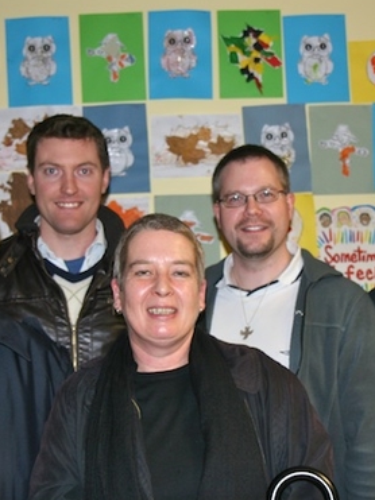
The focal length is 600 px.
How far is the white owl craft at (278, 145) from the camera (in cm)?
285.5
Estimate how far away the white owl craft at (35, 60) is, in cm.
282.8
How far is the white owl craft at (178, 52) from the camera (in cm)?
284.8
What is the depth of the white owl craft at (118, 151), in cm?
284.4
